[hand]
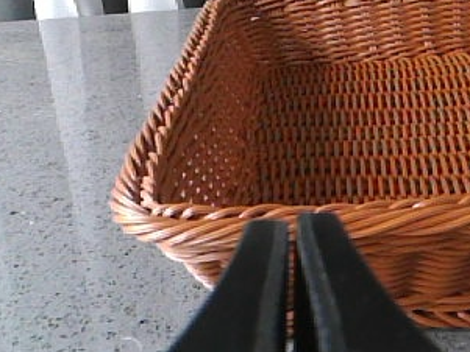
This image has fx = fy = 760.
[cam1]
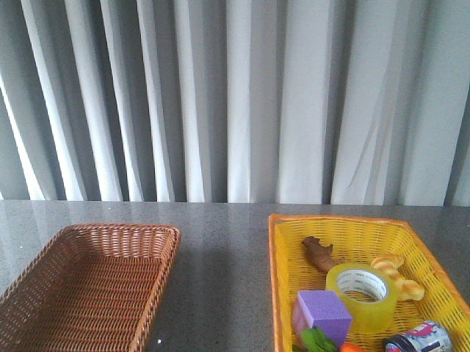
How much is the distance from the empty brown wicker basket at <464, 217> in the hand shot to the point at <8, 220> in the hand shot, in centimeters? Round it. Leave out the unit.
25
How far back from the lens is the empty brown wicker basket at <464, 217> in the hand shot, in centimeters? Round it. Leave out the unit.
25
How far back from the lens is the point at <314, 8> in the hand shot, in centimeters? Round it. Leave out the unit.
53
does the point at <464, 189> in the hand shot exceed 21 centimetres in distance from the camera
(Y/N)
Y.
